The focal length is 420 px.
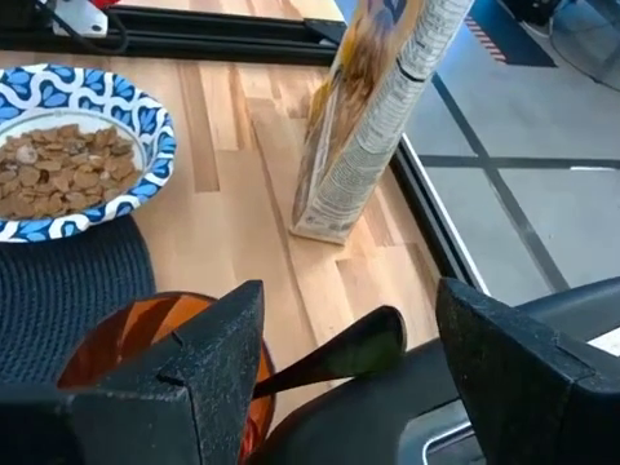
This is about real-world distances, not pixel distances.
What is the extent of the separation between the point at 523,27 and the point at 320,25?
3008mm

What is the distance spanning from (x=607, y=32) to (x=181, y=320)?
390.2 centimetres

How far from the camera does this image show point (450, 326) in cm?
9.7

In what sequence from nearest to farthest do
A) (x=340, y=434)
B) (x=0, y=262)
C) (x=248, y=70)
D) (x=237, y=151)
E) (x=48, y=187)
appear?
(x=340, y=434)
(x=0, y=262)
(x=48, y=187)
(x=237, y=151)
(x=248, y=70)

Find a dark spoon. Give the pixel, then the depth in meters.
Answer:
(330, 355), 0.159 meters

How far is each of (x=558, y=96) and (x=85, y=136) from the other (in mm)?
2752

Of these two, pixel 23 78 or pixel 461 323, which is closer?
pixel 461 323

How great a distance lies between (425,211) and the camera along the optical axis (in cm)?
41.2

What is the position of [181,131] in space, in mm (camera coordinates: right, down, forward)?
(-128, -102, 423)

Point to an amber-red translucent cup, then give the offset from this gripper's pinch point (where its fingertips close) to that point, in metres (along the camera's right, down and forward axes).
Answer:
(119,339), offset (-0.098, 0.030, 0.082)

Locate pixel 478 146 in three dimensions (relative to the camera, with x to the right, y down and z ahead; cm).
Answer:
(79.7, -40.6, 196.6)

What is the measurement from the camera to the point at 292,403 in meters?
0.29

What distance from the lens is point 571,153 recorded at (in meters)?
2.12

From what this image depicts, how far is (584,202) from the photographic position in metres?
1.91

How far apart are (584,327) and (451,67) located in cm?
248.8

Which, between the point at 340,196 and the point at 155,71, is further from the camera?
the point at 155,71

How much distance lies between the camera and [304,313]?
1.103 ft

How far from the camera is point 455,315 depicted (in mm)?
93

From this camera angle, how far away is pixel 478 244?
1.60 m
